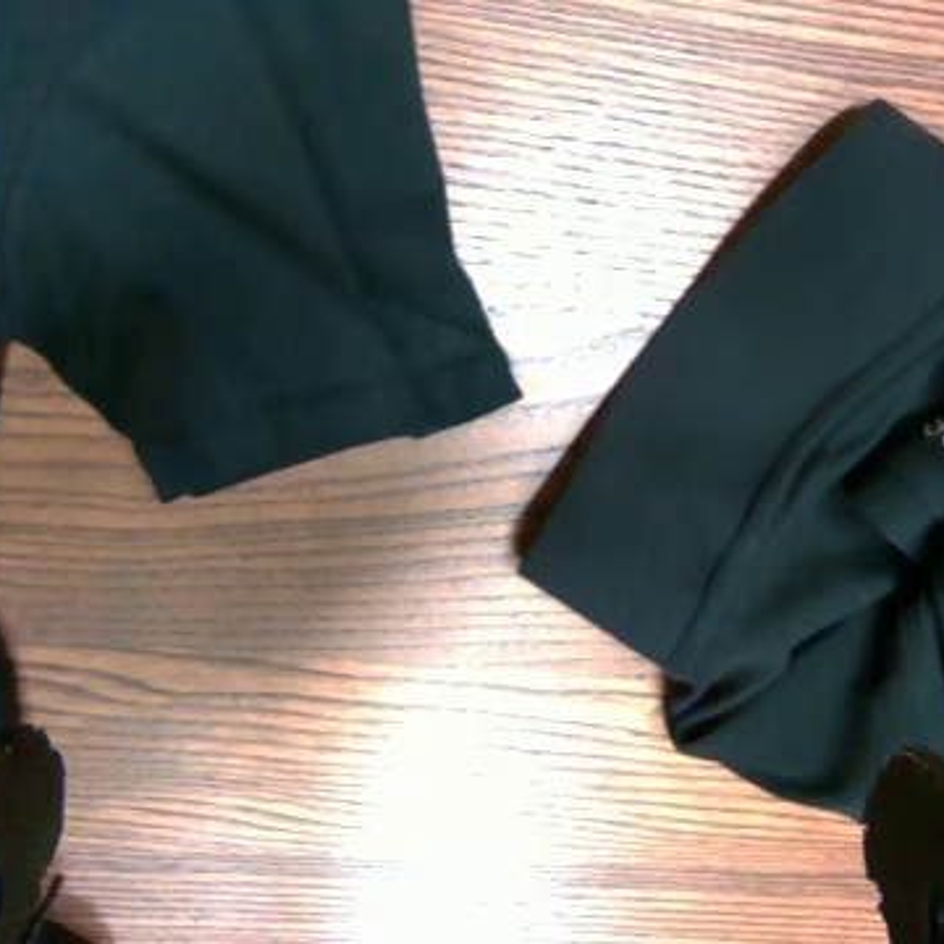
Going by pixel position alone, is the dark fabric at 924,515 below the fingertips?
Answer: No.
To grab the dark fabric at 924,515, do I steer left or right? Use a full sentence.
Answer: To bring the tool in line with the dark fabric at 924,515, nudge it right.
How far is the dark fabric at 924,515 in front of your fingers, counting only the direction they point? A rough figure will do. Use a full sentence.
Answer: The fingertips would draw level with the dark fabric at 924,515 after a forward move of 15 centimetres.
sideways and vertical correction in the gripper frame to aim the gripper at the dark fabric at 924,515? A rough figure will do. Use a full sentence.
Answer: The in-plane displacement from the gripper axis to the dark fabric at 924,515 amounts to 14 centimetres right and 5 centimetres down.
